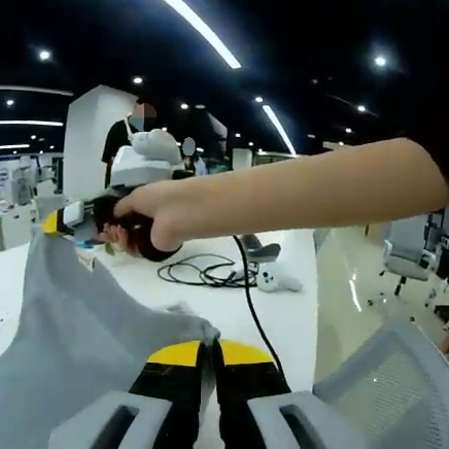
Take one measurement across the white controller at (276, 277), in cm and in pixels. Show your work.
True size ≈ 10.9 cm
Edge pixels: (256, 277), (295, 277)
Size in the image = 295 - 256 = 39 px
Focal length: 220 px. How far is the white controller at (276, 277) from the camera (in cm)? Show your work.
Depth = focal length × true size / size in the image = 220 × 10.9 / 39 = 61.5 cm
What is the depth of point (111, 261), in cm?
70.3
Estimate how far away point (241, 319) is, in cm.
45.4
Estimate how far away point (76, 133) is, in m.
2.756
